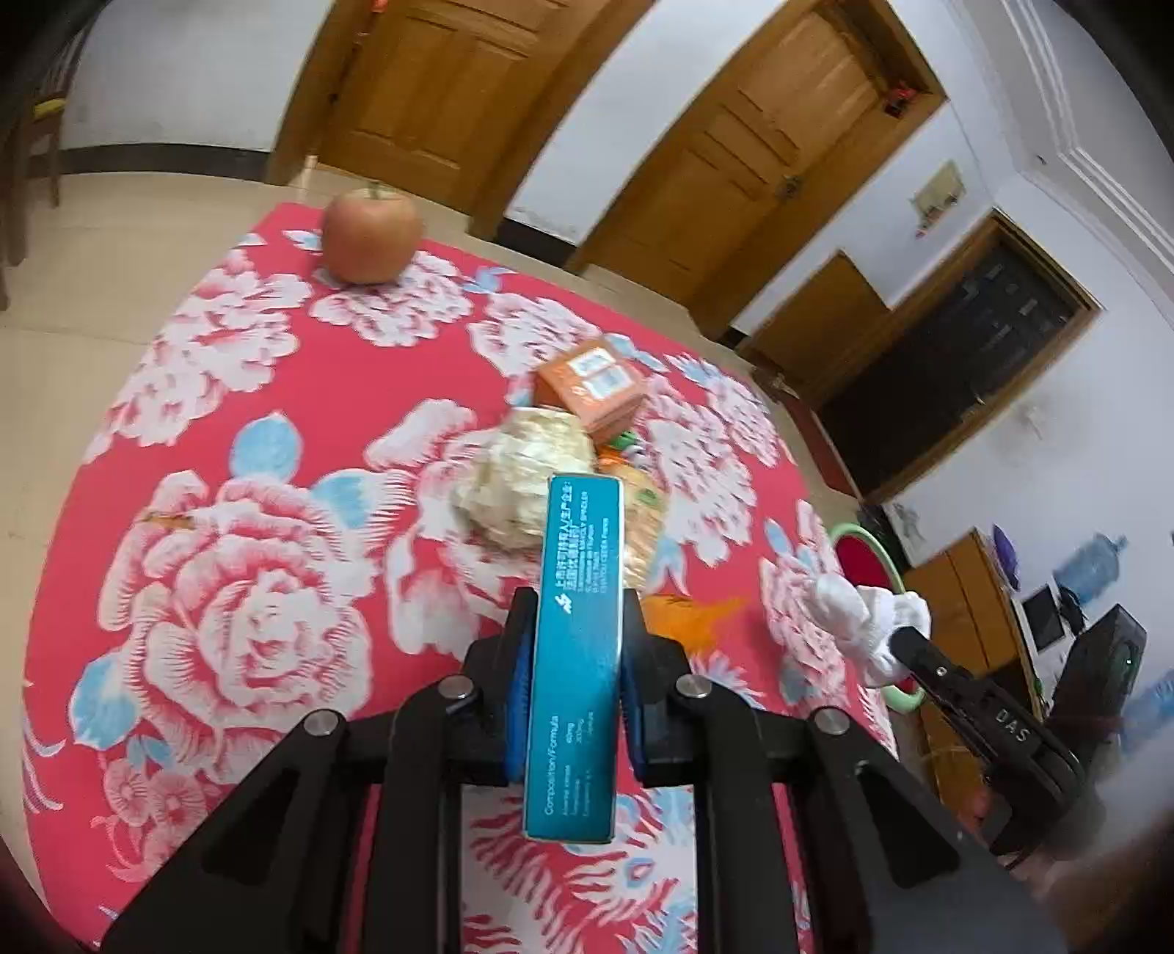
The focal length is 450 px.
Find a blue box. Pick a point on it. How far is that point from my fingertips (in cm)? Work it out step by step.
Where the fingertips would meet: pixel (580, 603), depth ≈ 13.1 cm
Blue box: pixel (569, 800), depth ≈ 7.8 cm
Forward = object depth - fingertip depth = 7.8 - 13.1 = -5.3 cm
Right of the fingertips ≈ -0.2 cm
Down from the fingertips ≈ 3.1 cm
Straight-line distance = √(forward² + right² + down²) = √((-5.3)² + (-0.2)² + 3.1²) = 6.1 cm
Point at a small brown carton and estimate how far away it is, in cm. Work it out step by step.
Location: (588, 382)
Edges: (551, 360), (634, 413)
Span in pixels = √((634 - 551)² + (413 - 360)²) = 98 px
True span ≈ 5.0 cm
Distance = focal length × true span / span in pixels = 450 × 5.0 / 98 = 23.0 cm
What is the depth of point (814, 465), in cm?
215.5
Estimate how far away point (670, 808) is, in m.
0.16
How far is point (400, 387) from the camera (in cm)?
22.2
